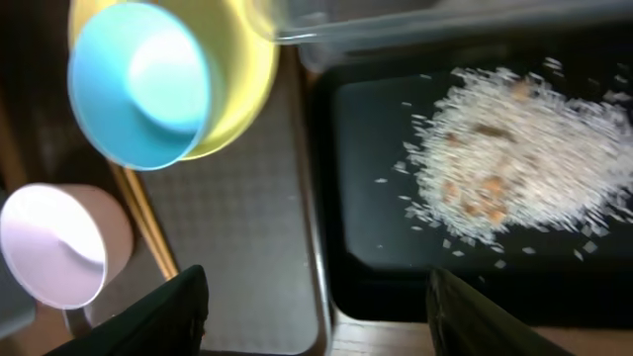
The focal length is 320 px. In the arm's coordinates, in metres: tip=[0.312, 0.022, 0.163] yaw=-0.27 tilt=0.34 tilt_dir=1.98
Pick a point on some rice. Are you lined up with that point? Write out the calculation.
Rice: at (519, 158)
Where the gripper would land: (360, 184)
Error right in the image ≈ 0.113 m
Error up in the image ≈ 0.026 m
Image right, in the arm's axes = (cos(yaw), sin(yaw)) = (cos(-0.27), sin(-0.27)) = (0.964, -0.267)
Image up, in the arm's axes = (-sin(yaw), cos(yaw)) = (0.267, 0.964)
Move = error right * image right + error up * image up = 0.113 * (0.964, -0.267) + 0.026 * (0.267, 0.964) = (0.116, -0.005) m
New position = tip + move = (0.312, 0.022) + (0.116, -0.005) = (0.428, 0.017) m
Length of the move = sqrt(0.116^2 + (-0.005)^2) = 0.116 m
Lined up (within 0.02 m)? 0.116 >= 0.02, so no
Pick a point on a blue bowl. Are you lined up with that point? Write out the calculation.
Blue bowl: at (139, 73)
Where the gripper would land: (360, 184)
Error right in the image ≈ -0.194 m
Error up in the image ≈ 0.090 m
Image right, in the arm's axes = (cos(yaw), sin(yaw)) = (cos(-0.27), sin(-0.27)) = (0.964, -0.267)
Image up, in the arm's axes = (-sin(yaw), cos(yaw)) = (0.267, 0.964)
Move = error right * image right + error up * image up = -0.194 * (0.964, -0.267) + 0.090 * (0.267, 0.964) = (-0.163, 0.139) m
New position = tip + move = (0.312, 0.022) + (-0.163, 0.139) = (0.149, 0.161) m
Length of the move = sqrt((-0.163)^2 + 0.139^2) = 0.214 m
Lined up (within 0.02 m)? 0.214 >= 0.02, so no
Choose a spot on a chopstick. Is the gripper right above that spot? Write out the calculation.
Chopstick: at (126, 178)
Where the gripper would land: (360, 184)
Error right in the image ≈ -0.227 m
Error up in the image ≈ -0.006 m
Image right, in the arm's axes = (cos(yaw), sin(yaw)) = (cos(-0.27), sin(-0.27)) = (0.964, -0.267)
Image up, in the arm's axes = (-sin(yaw), cos(yaw)) = (0.267, 0.964)
Move = error right * image right + error up * image up = -0.227 * (0.964, -0.267) + (-0.006) * (0.267, 0.964) = (-0.220, 0.055) m
New position = tip + move = (0.312, 0.022) + (-0.220, 0.055) = (0.092, 0.077) m
Length of the move = sqrt((-0.220)^2 + 0.055^2) = 0.227 m
Lined up (within 0.02 m)? 0.227 >= 0.02, so no
